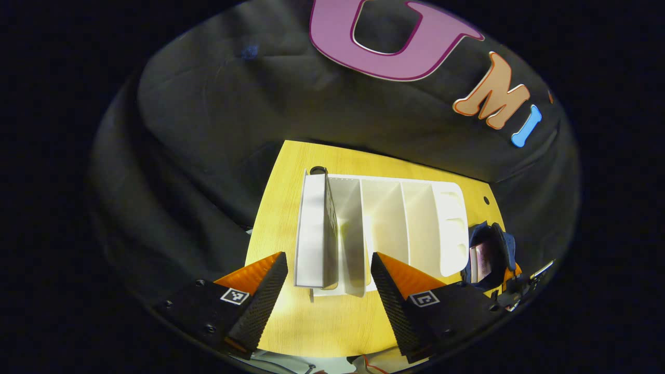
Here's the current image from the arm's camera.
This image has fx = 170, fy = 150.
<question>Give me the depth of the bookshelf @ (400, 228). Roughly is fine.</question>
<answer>31 centimetres</answer>
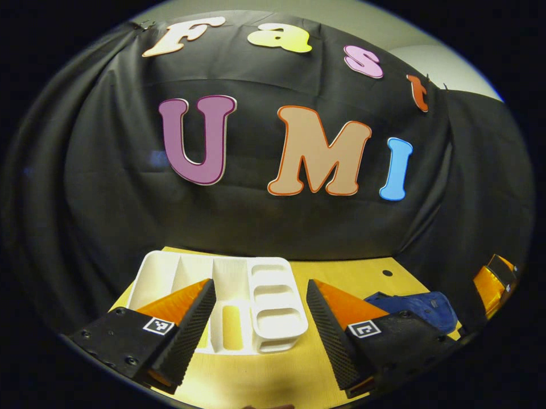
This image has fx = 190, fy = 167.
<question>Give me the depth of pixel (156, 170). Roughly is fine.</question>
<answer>51 centimetres</answer>
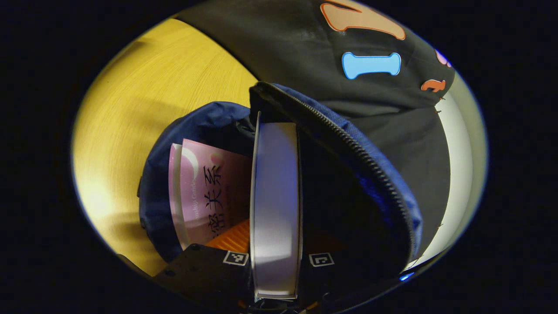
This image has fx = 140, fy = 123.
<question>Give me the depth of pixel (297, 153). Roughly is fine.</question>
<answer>10 centimetres</answer>
